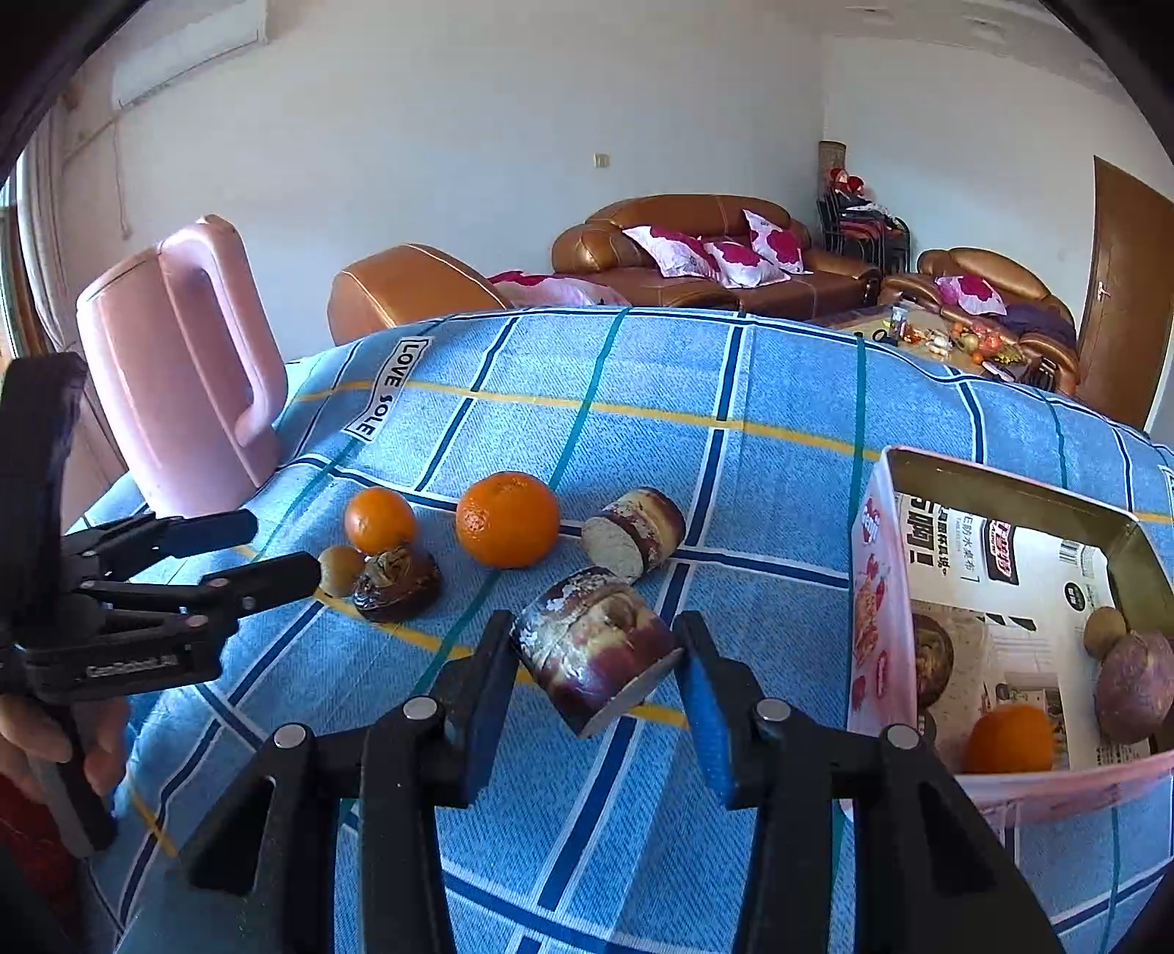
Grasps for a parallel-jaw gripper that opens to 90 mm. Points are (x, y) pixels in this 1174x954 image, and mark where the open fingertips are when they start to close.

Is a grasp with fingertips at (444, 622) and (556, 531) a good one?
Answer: No

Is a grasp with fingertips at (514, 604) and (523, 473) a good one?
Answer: Yes

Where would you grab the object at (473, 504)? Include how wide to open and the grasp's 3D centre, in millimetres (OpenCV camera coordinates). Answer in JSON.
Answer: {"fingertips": [[456, 574], [561, 495]], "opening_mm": 63, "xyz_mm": [-36, 12, 201]}

